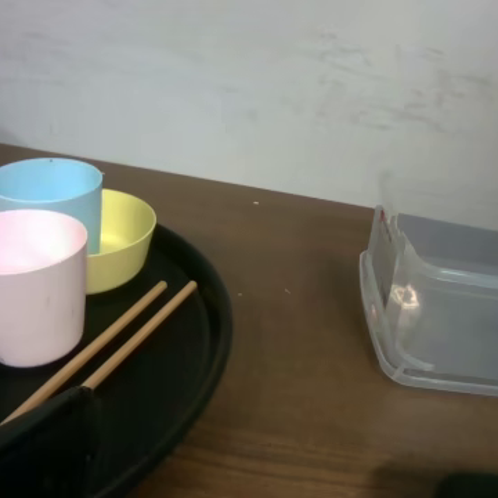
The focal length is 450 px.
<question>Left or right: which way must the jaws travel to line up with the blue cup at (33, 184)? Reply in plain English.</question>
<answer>Compared with the jaws, the blue cup at (33, 184) is off to the left.</answer>
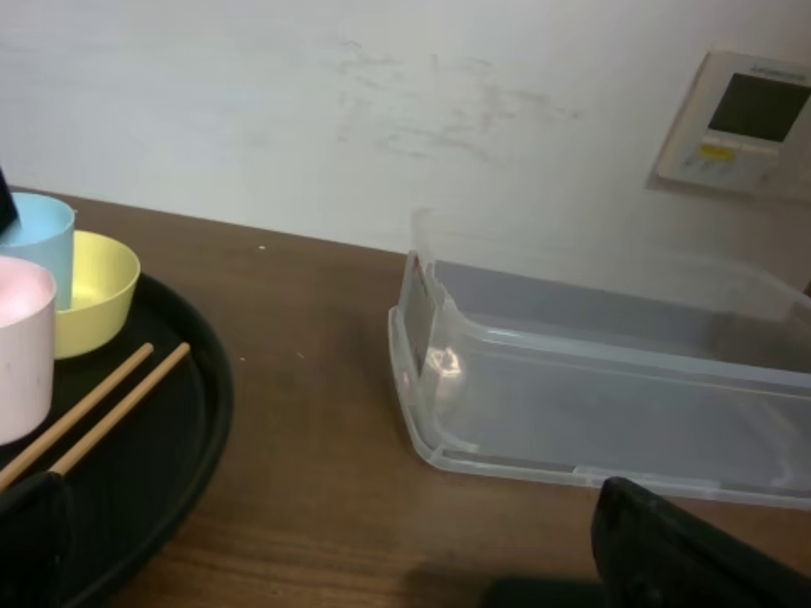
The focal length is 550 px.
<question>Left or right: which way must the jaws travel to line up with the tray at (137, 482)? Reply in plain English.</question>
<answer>Compared with the jaws, the tray at (137, 482) is off to the left.</answer>
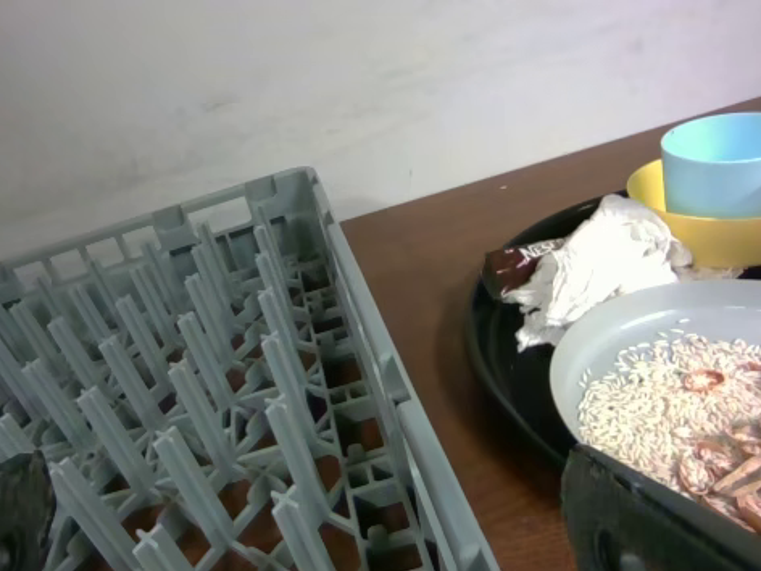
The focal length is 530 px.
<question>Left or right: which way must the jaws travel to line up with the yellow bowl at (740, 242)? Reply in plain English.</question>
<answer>Compared with the jaws, the yellow bowl at (740, 242) is off to the right.</answer>
